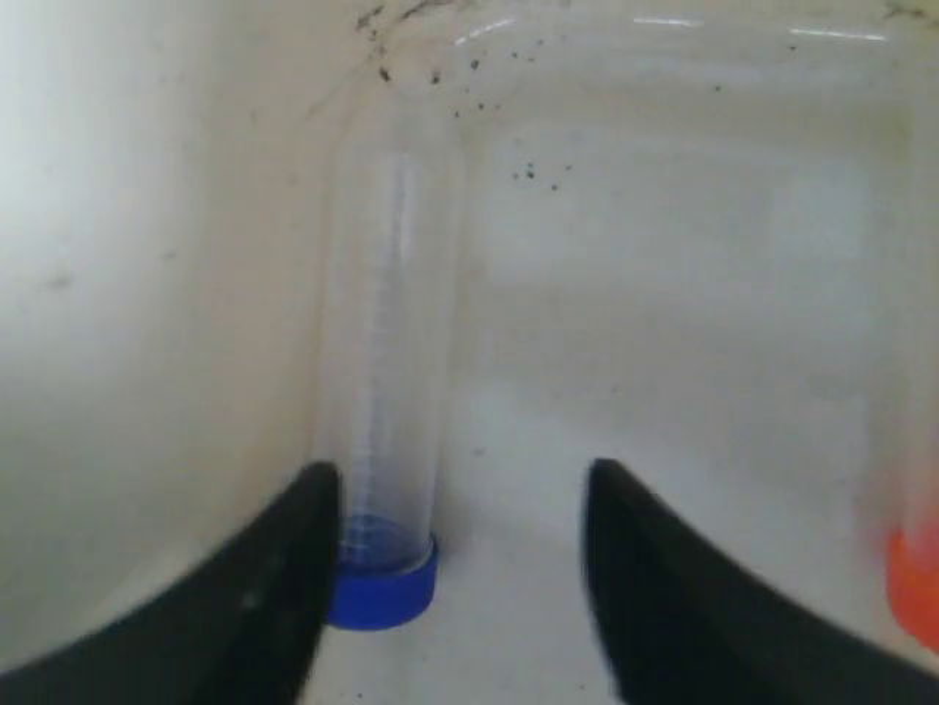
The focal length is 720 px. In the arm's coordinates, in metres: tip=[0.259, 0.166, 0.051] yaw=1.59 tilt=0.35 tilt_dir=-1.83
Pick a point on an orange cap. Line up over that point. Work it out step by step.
Orange cap: pixel (917, 589)
Spot straight below the gripper: (533, 411)
Error right in the image ~ 0.079 m
Error up in the image ~ -0.022 m
Image right, in the arm's axes = (cos(yaw), sin(yaw)) = (cos(1.59), sin(1.59)) = (-0.019, 1.000)
Image up, in the arm's axes = (-sin(yaw), cos(yaw)) = (-1.000, -0.019)
Move = error right * image right + error up * image up = 0.079 * (-0.019, 1.000) + (-0.022) * (-1.000, -0.019) = (0.020, 0.079) m
Goal = tip + move = (0.259, 0.166) + (0.020, 0.079) = (0.279, 0.245) m
Distance to move = sqrt(0.020**2 + 0.079**2) = 0.081 m
Lined up already (within 0.02 m)? 0.081 >= 0.02, so no
